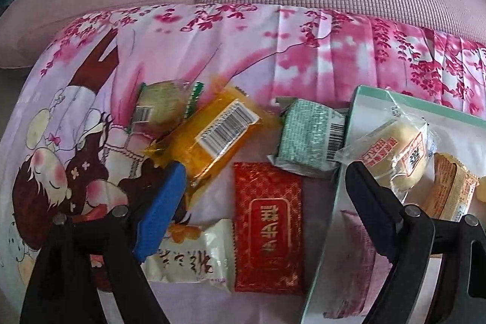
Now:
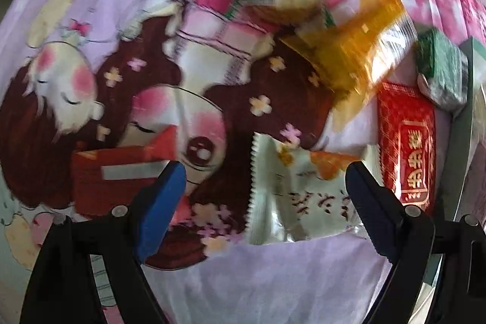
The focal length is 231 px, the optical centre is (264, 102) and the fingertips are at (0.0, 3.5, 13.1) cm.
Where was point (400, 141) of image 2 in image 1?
[251, 216]
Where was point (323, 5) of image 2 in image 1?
[187, 111]
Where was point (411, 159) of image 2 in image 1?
[265, 231]
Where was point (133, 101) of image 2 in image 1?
[85, 189]
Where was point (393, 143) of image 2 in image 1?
[243, 218]
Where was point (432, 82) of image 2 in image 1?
[277, 161]
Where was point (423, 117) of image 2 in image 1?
[282, 191]
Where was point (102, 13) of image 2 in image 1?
[65, 130]
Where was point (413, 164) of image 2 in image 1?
[267, 235]
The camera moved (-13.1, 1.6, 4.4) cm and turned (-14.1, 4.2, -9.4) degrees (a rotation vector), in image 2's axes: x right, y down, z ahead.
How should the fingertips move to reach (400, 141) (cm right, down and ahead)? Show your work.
Match in image 1: (251, 216)
Lens distortion: too large to triangulate
Depth by eye ≈ 14.2 cm
Right of the camera ≈ 9.6 cm
Down from the camera ≈ 2.8 cm
From the fingertips = (right, down, depth) - fingertips = (9.6, 2.8, 14.2) - (0.0, 3.5, 13.1) = (9.6, -0.7, 1.1) cm
If I closed now, would that point be between the fingertips? no
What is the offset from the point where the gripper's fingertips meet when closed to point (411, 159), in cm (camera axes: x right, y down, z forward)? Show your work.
Match in image 1: (265, 231)
Lens distortion: too large to triangulate
Depth by eye ≈ 13.8 cm
Right of the camera ≈ 10.6 cm
Down from the camera ≈ 4.1 cm
From the fingertips = (right, down, depth) - fingertips = (10.6, 4.1, 13.8) - (0.0, 3.5, 13.1) = (10.6, 0.6, 0.7) cm
If I closed now, would that point be between the fingertips? no
